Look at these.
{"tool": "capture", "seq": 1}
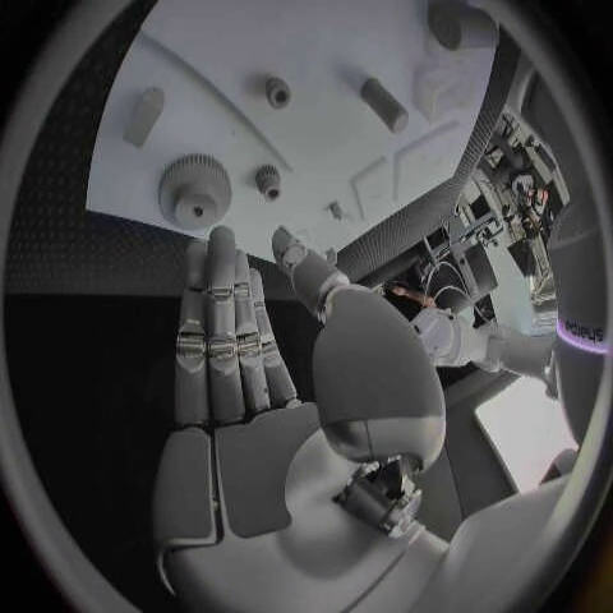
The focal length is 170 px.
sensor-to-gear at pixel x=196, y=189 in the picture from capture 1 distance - 3.9 in
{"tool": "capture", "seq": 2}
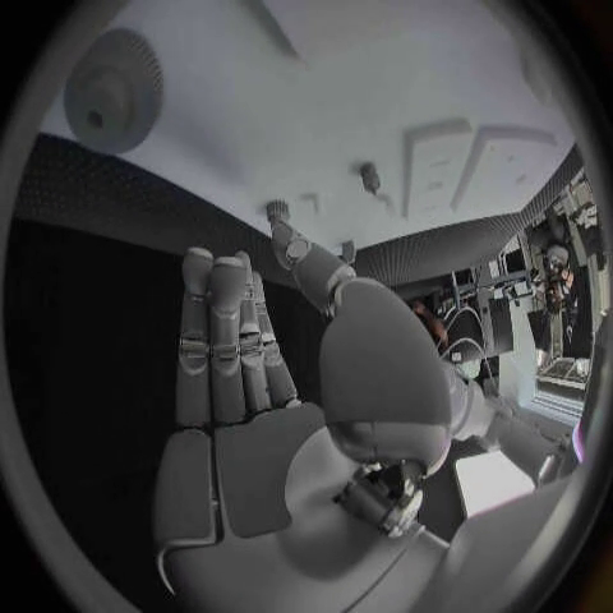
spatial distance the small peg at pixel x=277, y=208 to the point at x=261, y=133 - 2.5 in
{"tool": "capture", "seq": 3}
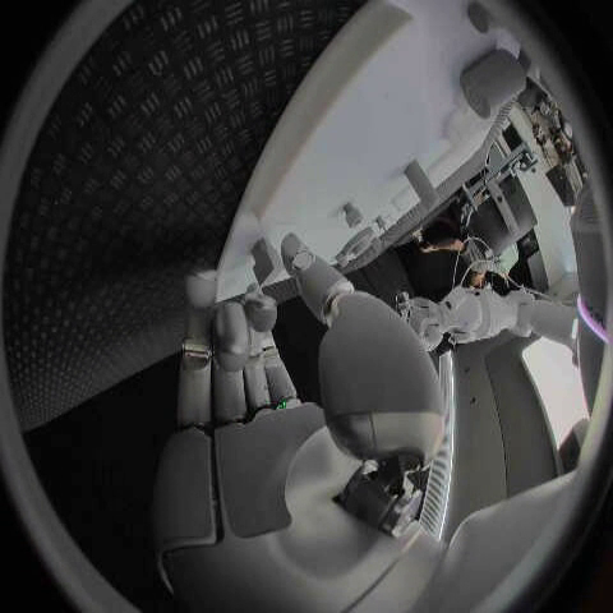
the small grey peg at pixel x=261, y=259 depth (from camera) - 4.8 in
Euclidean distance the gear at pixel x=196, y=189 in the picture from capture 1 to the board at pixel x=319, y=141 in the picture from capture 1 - 4.0 in
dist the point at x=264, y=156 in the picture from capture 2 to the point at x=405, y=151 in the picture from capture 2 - 4.1 in
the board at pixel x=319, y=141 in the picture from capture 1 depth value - 4.6 in
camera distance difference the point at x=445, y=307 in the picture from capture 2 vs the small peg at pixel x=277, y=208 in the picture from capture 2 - 37.1 in
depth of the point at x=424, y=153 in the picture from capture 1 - 6.4 in
